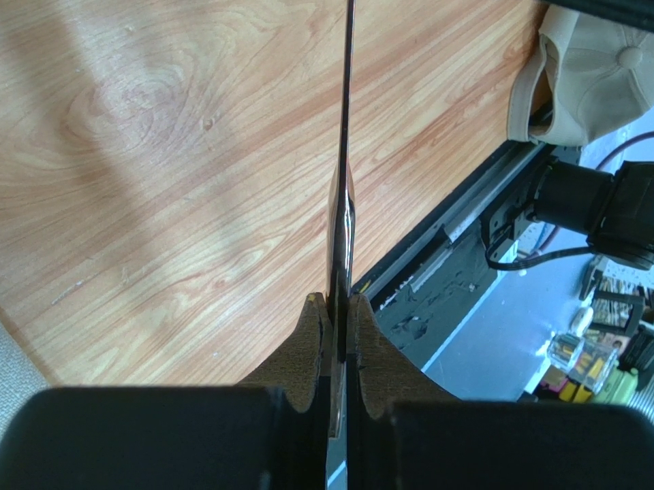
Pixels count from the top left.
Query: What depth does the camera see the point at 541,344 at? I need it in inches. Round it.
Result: About 29 in.
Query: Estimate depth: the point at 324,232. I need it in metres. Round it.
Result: 0.26 m or so.
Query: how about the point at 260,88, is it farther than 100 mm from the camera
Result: Yes.
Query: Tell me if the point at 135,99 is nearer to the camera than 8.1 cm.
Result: No.
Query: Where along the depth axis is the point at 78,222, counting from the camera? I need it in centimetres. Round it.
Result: 16 cm or so.
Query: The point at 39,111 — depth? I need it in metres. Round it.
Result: Roughly 0.14 m.
